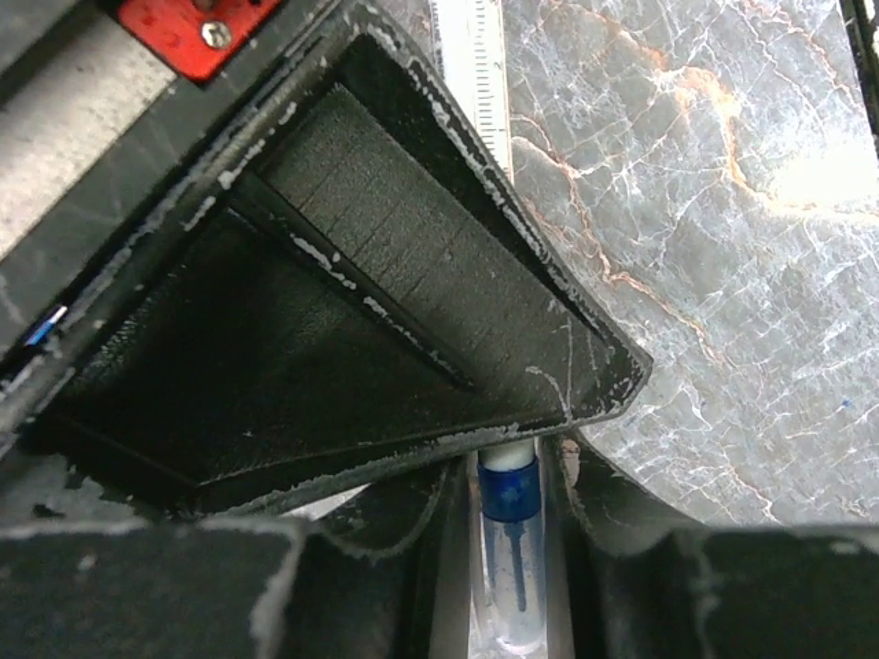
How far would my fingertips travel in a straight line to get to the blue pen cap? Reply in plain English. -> The gap from the gripper tips to the blue pen cap is around 41 millimeters.
